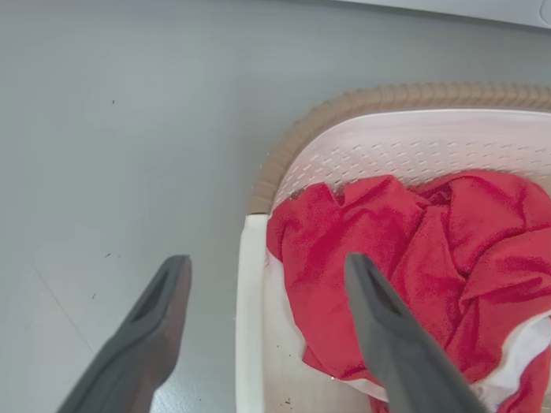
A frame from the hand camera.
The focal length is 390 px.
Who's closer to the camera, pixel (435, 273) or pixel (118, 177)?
pixel (435, 273)

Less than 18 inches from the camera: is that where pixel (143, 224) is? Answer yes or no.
Yes

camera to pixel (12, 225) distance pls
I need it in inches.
9.8

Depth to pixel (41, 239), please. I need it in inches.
9.8

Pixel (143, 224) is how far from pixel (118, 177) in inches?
1.4

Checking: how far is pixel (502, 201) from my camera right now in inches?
8.9

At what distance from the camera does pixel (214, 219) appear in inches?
9.9

